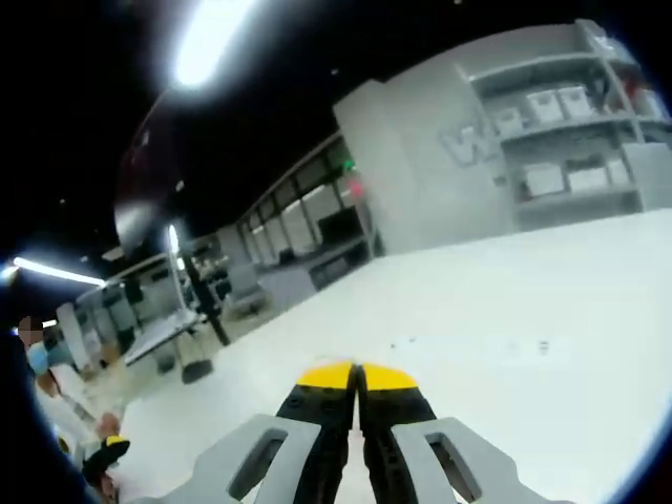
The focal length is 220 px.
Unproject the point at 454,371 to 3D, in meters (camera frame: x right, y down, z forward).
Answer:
(0.128, 0.136, 0.234)

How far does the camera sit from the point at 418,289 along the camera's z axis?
1.748ft

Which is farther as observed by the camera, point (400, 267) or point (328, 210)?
point (328, 210)

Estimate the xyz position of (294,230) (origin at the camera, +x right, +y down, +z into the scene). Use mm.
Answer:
(-1270, -715, 4804)

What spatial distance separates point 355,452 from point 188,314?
1.700 feet

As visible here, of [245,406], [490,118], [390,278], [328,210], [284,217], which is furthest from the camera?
[284,217]

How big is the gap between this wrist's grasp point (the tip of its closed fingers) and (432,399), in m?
0.15

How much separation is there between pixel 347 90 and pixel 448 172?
1.80 metres

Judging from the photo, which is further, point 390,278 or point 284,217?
point 284,217

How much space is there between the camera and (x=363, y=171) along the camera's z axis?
2.74 m

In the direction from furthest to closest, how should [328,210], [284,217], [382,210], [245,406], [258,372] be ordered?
[284,217] → [328,210] → [382,210] → [258,372] → [245,406]

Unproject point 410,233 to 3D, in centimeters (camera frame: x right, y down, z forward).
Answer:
(71.7, -35.6, 266.1)

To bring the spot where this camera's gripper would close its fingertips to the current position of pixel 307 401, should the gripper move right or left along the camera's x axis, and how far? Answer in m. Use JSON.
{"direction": "left", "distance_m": 0.027}

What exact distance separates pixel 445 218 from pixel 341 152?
228.7cm

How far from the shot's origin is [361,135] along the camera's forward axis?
2.58 meters

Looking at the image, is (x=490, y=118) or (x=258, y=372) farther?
(x=490, y=118)

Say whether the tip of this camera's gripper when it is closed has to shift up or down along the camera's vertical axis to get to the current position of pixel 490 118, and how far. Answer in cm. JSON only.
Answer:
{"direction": "up", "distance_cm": 132.3}

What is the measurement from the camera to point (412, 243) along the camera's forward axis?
2.68 metres

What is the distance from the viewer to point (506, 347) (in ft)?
0.74

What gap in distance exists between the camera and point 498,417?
0.458ft

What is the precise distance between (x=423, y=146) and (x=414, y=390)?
2.78 m

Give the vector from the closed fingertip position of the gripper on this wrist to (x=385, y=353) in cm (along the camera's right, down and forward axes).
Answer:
(4.3, 8.8, 20.2)

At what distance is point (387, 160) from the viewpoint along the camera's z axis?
250.8cm

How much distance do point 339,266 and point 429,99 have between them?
7.631 feet

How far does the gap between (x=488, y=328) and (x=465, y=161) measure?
96.60 inches

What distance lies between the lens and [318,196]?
166.34 inches

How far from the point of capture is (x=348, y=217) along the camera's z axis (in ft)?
10.38
